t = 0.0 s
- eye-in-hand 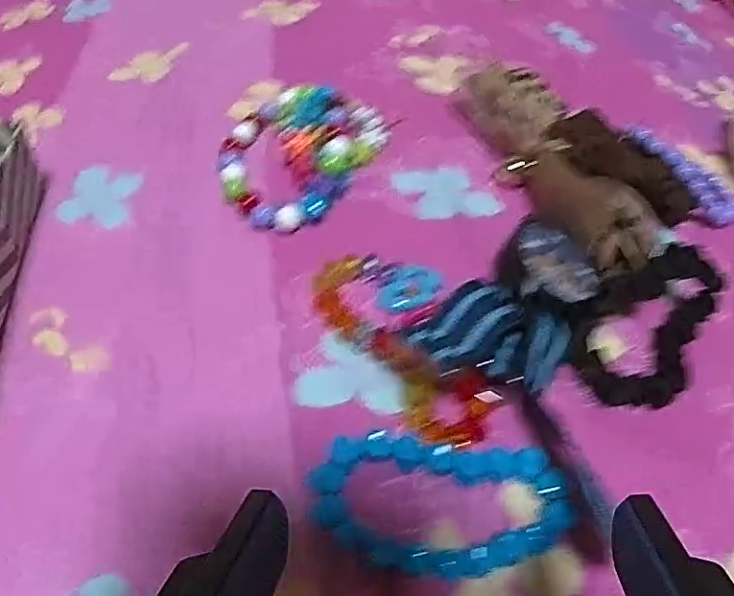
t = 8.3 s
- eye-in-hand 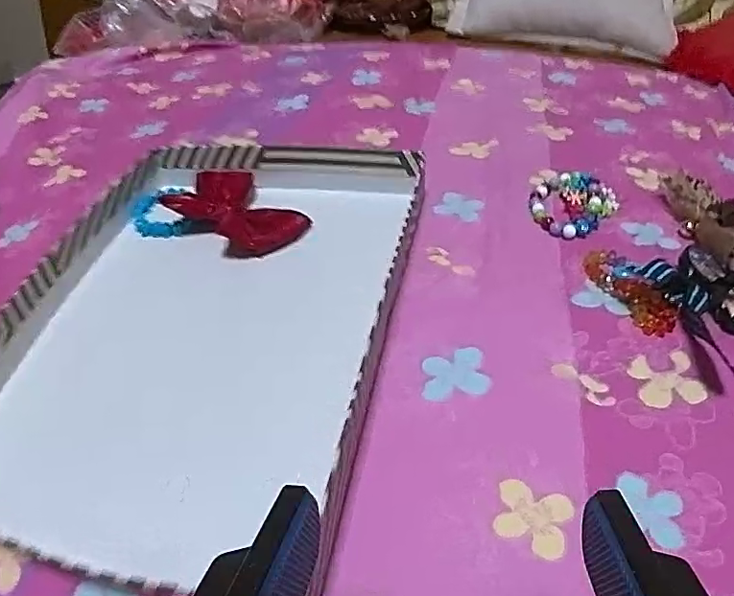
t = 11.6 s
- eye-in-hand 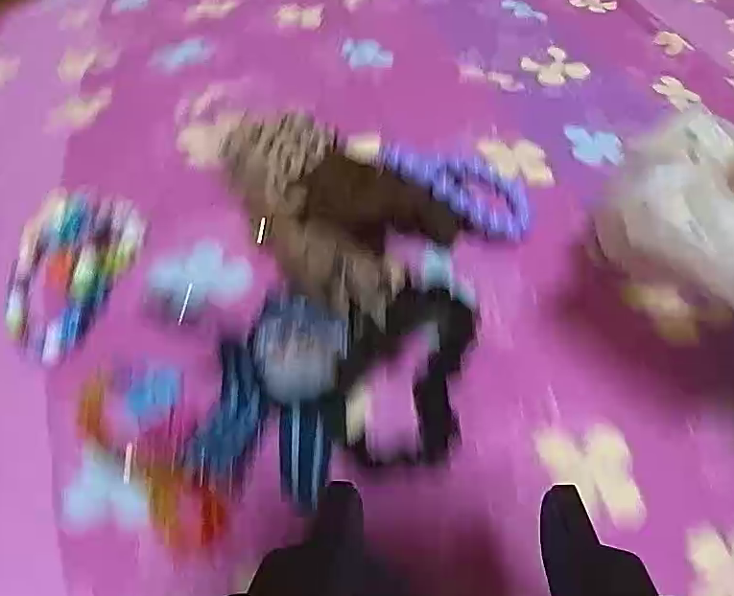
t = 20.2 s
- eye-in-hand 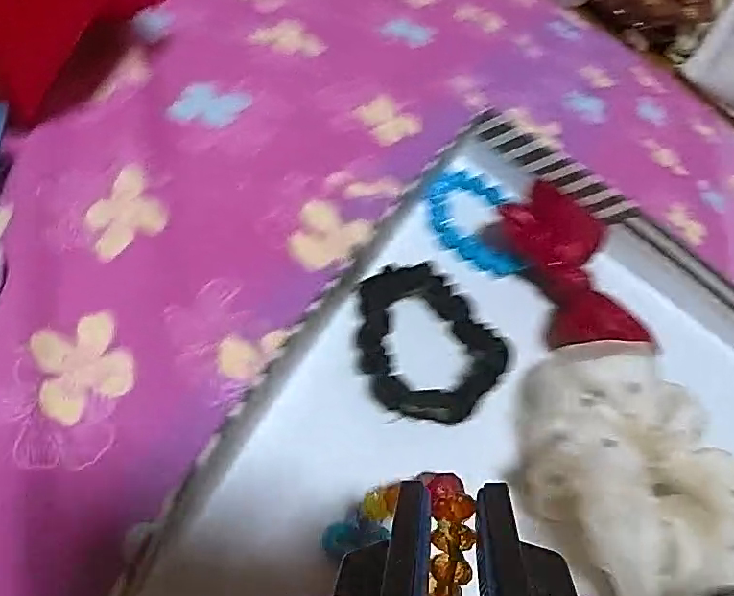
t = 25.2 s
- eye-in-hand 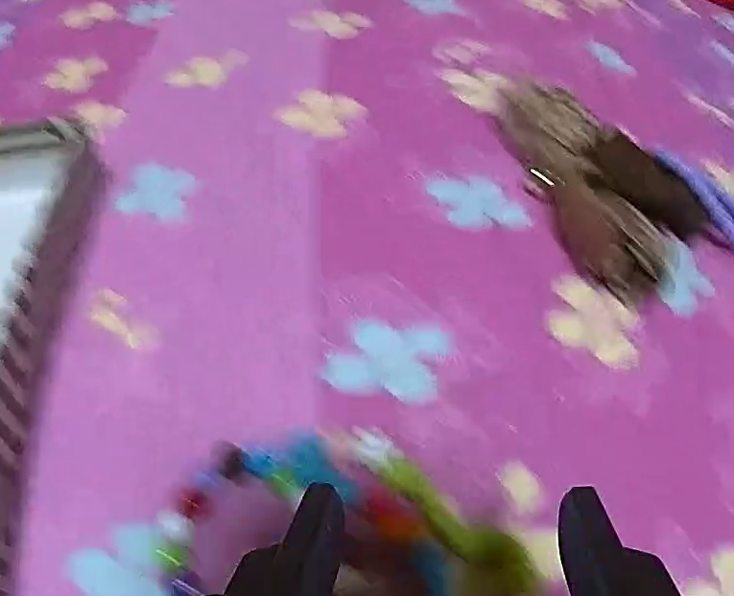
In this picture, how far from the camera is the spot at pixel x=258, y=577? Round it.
It's 3 inches away.
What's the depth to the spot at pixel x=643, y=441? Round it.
That's 8 inches.
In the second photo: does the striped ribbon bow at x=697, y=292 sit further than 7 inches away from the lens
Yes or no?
Yes
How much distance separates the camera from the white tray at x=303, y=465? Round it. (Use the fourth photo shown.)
That's 7 inches.
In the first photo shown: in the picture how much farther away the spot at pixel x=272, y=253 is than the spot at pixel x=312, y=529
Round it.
The spot at pixel x=272, y=253 is farther by 2 inches.
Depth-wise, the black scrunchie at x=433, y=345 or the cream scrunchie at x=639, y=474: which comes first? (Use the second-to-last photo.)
Closer: the cream scrunchie
